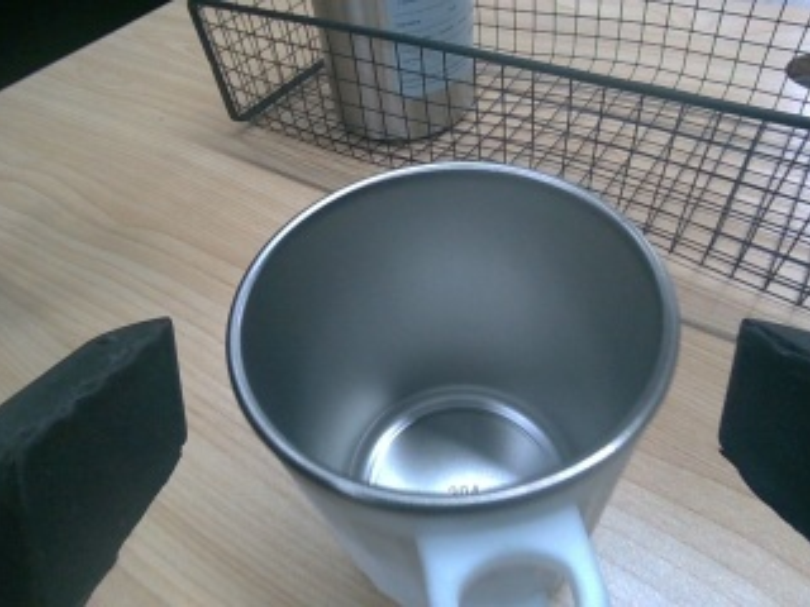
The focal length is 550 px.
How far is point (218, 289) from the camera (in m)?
0.264
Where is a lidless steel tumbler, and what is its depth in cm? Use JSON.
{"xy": [401, 82], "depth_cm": 28.8}
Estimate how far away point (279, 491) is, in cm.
19.4
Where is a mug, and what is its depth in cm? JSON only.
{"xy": [451, 324], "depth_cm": 16.0}
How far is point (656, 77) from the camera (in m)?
0.340
